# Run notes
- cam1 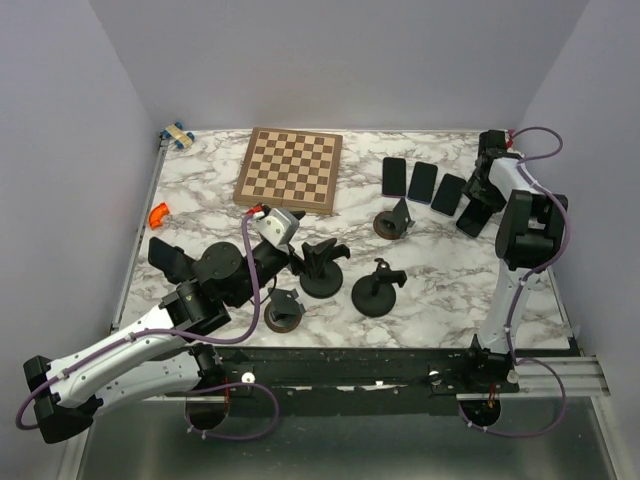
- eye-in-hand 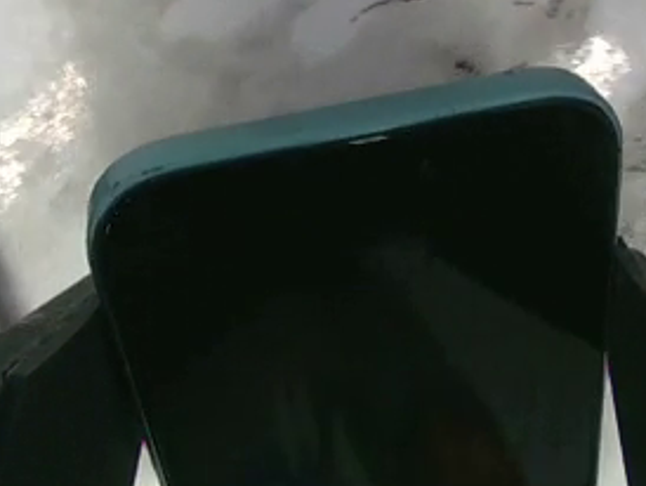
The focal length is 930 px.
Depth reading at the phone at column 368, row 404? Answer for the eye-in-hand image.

About 154 mm.

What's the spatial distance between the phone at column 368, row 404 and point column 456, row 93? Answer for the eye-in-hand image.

About 53 mm.

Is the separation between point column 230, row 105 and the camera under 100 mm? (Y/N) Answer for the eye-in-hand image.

N.

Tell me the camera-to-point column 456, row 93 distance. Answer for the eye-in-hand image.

About 138 mm.

